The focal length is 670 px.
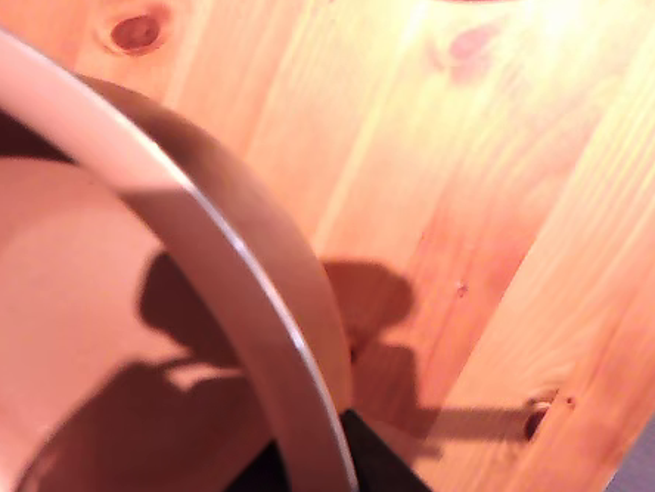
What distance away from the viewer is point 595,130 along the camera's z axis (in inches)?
12.44

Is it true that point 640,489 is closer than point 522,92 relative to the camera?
No

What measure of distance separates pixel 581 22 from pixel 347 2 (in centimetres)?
10.5

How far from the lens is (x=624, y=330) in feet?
1.083

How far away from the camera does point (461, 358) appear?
1.131ft

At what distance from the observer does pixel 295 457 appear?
0.303ft

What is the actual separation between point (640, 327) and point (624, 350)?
0.045 ft

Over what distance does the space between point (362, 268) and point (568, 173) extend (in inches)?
4.22

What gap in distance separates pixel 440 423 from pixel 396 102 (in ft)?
0.547

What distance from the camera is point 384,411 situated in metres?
0.356

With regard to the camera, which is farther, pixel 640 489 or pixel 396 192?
pixel 640 489

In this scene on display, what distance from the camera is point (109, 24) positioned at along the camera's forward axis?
1.114 ft

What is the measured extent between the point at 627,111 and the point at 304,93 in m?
0.148

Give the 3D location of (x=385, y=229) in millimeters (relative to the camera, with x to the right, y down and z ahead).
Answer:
(29, -8, 338)

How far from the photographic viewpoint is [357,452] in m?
0.109

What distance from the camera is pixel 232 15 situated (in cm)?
33.0

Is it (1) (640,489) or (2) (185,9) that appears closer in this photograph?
(2) (185,9)

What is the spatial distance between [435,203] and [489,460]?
0.457ft

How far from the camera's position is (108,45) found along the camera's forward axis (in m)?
0.341

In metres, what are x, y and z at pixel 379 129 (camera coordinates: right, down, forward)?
(0.025, -0.057, 0.329)

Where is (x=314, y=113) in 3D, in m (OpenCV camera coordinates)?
(-0.006, -0.065, 0.333)
